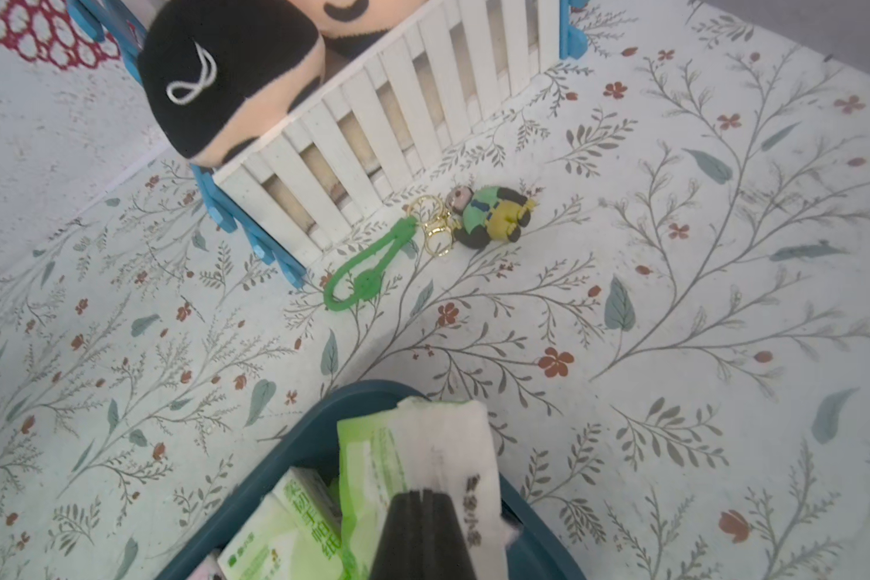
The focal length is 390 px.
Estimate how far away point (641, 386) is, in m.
0.218
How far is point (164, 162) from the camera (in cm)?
46.8
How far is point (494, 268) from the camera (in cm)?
27.7
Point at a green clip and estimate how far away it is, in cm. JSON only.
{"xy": [368, 283], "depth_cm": 29.8}
